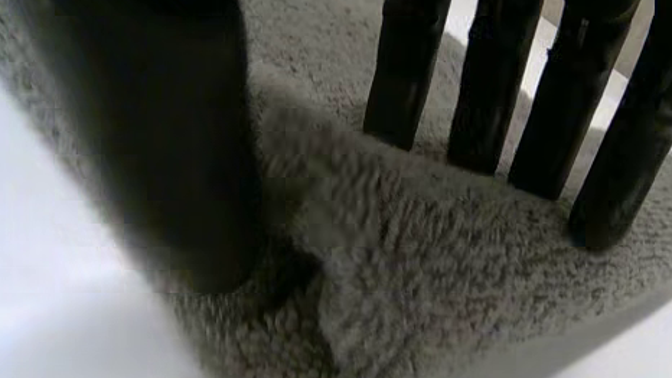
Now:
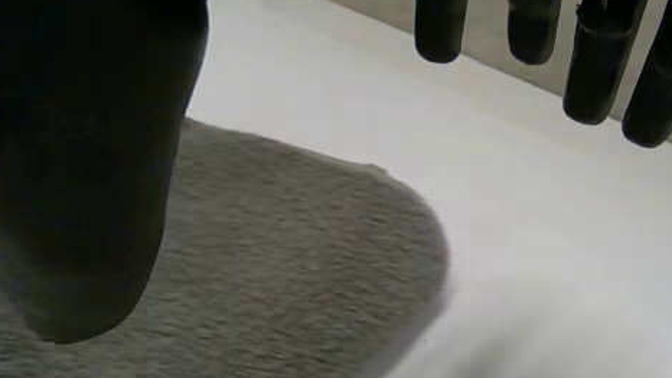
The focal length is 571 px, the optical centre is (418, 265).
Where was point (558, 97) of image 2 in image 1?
hidden
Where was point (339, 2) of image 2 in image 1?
out of view
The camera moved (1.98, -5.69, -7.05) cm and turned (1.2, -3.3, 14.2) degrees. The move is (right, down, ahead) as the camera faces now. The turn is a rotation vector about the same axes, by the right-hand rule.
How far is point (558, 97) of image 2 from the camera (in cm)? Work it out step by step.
In image 1: hidden, so can't triangulate
Estimated depth ≈ 72.1 cm
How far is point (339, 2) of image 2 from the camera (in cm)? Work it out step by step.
In image 1: out of view, so can't triangulate
Estimated depth ≈ 89.1 cm
